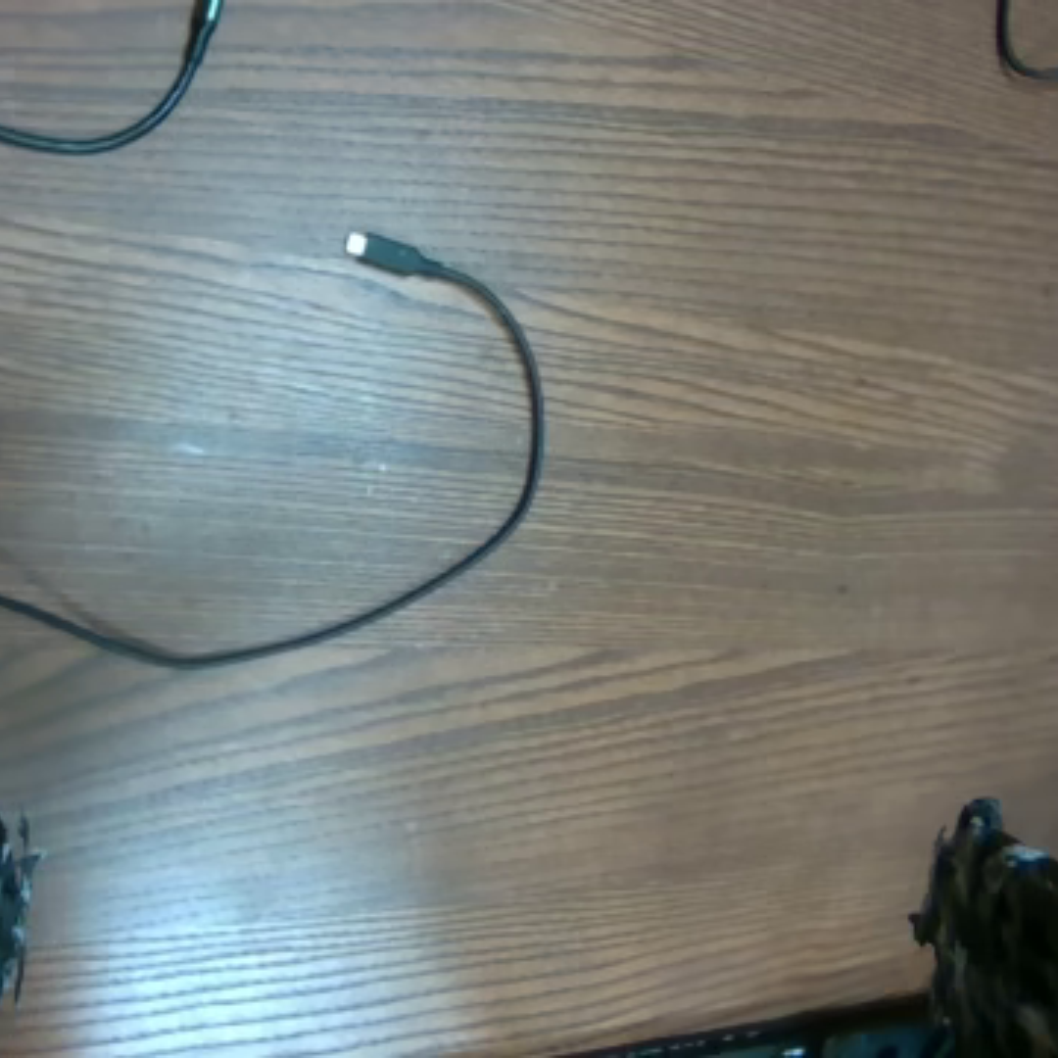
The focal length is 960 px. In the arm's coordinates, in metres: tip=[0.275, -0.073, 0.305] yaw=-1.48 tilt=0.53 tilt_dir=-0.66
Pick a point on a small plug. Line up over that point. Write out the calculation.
Small plug: at (377, 251)
Where the gripper would land: (194, 556)
Gap right in the picture ≈ 0.075 m
Gap up in the picture ≈ 0.128 m
Picture right, in the arm's axes = (cos(yaw), sin(yaw)) = (cos(-1.48), sin(-1.48)) = (0.091, -0.996)
Picture up, in the arm's axes = (-sin(yaw), cos(yaw)) = (0.996, 0.091)
Move = gap right × picture right + gap up × picture up = 0.075 × (0.091, -0.996) + 0.128 × (0.996, 0.091) = (0.134, -0.063) m
Target = tip + move = (0.275, -0.073) + (0.134, -0.063) = (0.409, -0.136) m
Distance to move = √(0.134² + (-0.063)²) = 0.148 m
Lined up before the move (within 0.02 m)? 0.148 ≥ 0.02, so no
